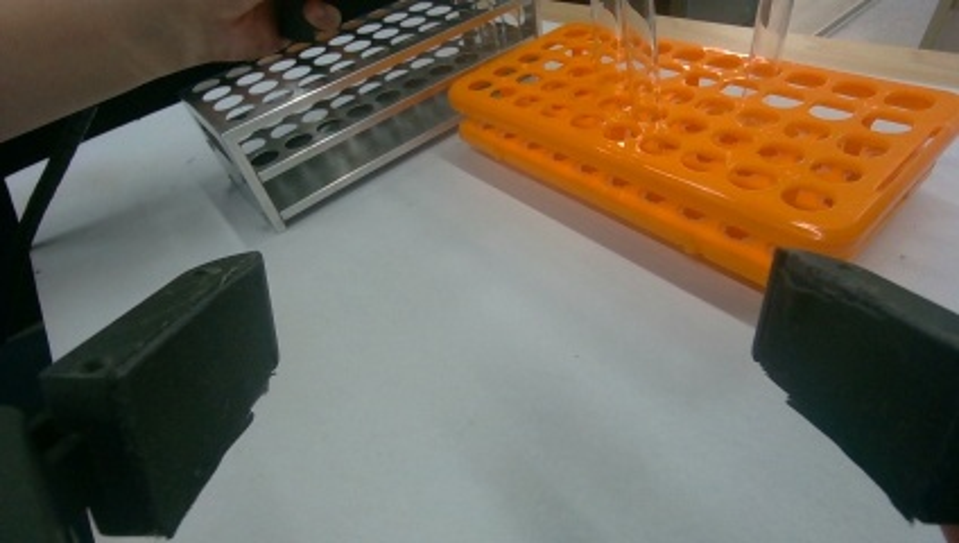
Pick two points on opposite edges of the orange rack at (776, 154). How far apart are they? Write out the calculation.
True size: about 22.6 cm
Opposite edges: (464, 116), (904, 199)
Size in the image = sqrt((904 - 464)^2 + (199 - 116)^2) = 448 px
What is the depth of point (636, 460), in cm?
17.8
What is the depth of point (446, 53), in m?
0.370
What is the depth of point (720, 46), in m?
0.450
